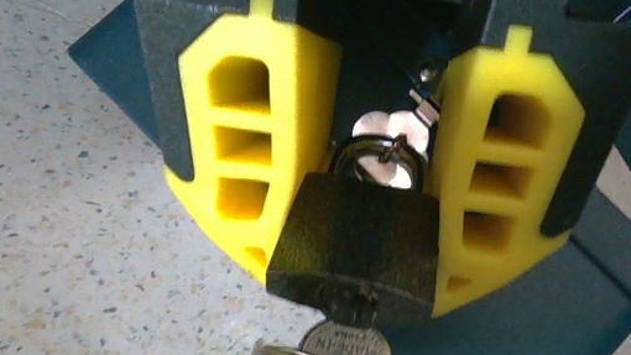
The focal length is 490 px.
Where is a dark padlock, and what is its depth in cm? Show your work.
Position in the image: (356, 249)
Edges: (281, 236), (436, 269)
Span in pixels = sqrt((436 - 281)**2 + (269 - 236)**2) = 158 px
Physical span ~ 3.0 cm
Distance = focal length * physical span / span in pixels = 490 * 3.0 / 158 = 9.3 cm
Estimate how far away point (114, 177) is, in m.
0.22
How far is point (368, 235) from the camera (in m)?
0.09
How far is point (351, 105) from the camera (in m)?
0.12
